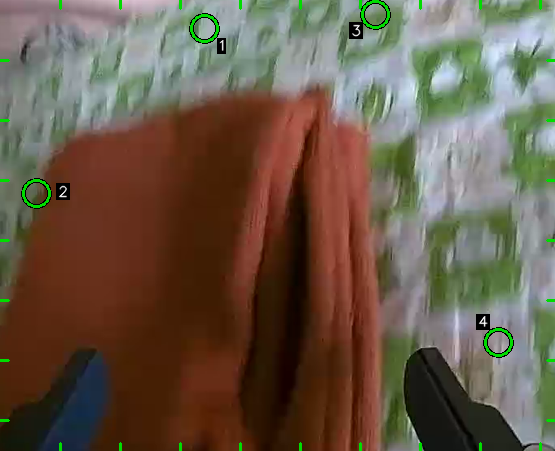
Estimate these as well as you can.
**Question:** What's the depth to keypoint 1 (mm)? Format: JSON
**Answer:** {"value_mm": 366}

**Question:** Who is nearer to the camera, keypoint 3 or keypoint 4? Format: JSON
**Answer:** {"value": "keypoint 4"}

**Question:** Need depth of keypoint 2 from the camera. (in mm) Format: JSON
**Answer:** {"value_mm": 372}

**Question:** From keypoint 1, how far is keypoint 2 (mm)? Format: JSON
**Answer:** {"value_mm": 188}

